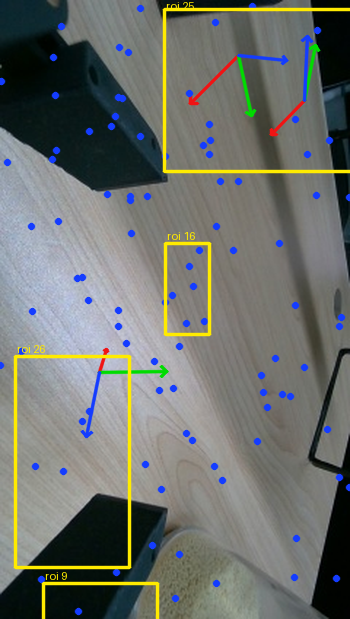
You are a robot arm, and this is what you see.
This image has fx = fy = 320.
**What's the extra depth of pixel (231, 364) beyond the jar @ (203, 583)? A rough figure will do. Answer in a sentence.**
Depth difference is 8 cm.

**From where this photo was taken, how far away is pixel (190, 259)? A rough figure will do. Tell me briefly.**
19 cm from the camera.

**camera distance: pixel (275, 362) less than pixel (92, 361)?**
No.

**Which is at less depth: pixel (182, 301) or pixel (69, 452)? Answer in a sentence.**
Pixel (69, 452) sits closer.

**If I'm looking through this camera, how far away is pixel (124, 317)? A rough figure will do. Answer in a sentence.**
Pixel (124, 317) sits about 16 cm away.

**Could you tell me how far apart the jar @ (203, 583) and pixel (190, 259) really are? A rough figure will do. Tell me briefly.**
About 17 cm, straight-line.

